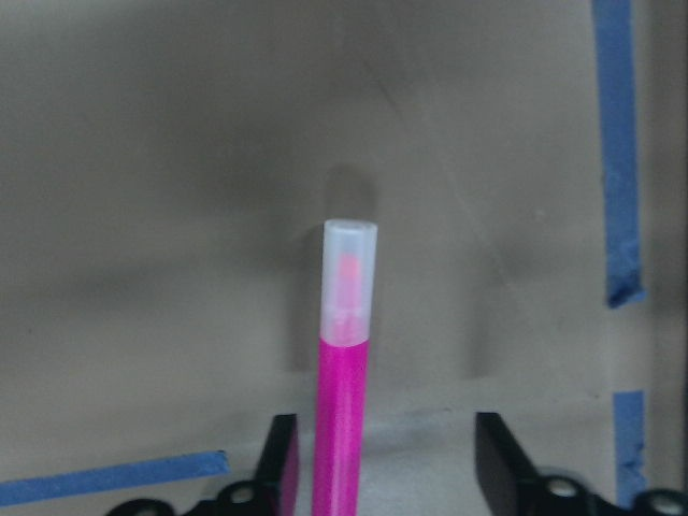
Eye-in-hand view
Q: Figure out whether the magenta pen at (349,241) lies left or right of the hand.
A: left
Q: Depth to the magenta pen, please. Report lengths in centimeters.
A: 15
